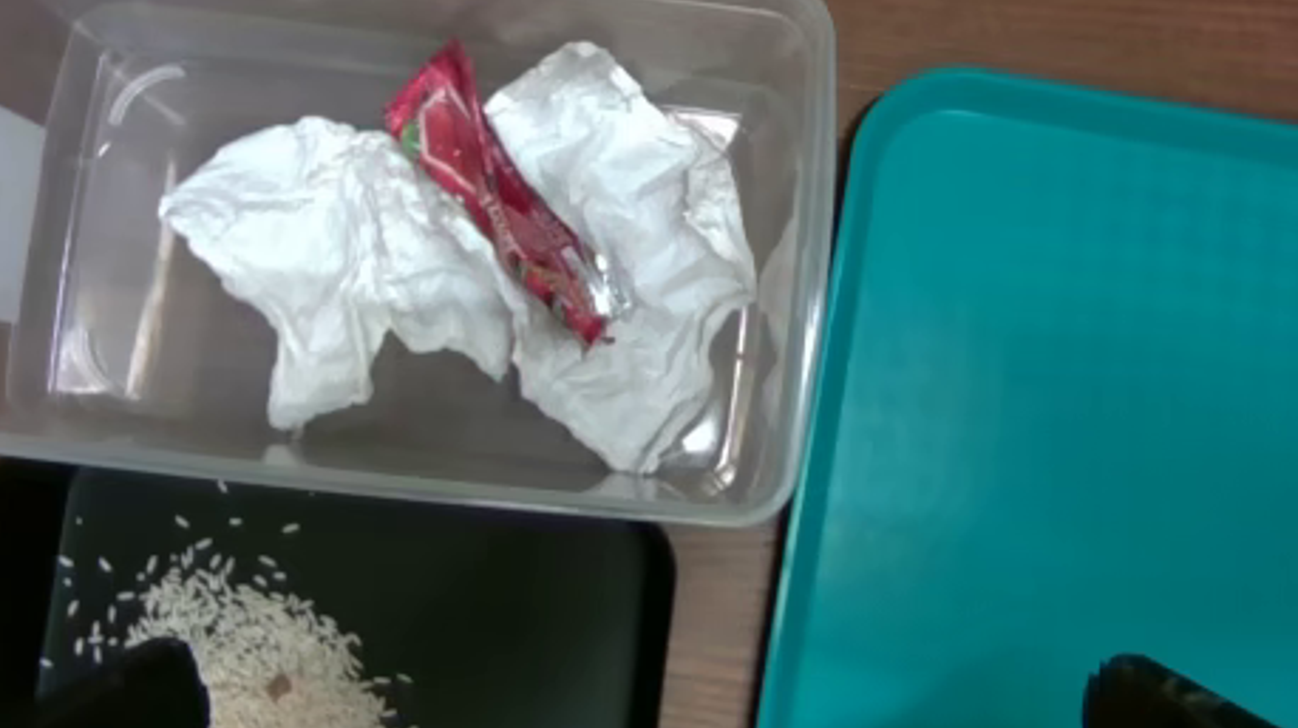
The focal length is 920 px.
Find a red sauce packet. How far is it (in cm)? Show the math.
Position in the image: (500, 199)
Edge pixels: (417, 76), (583, 343)
Apparent span = sqrt((583 - 417)^2 + (343 - 76)^2) = 314 px
True span: about 12.5 cm
Depth = focal length * true span / apparent span = 920 * 12.5 / 314 = 36.6 cm
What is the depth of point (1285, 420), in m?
0.407
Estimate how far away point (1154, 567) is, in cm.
40.0
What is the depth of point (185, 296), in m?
0.399
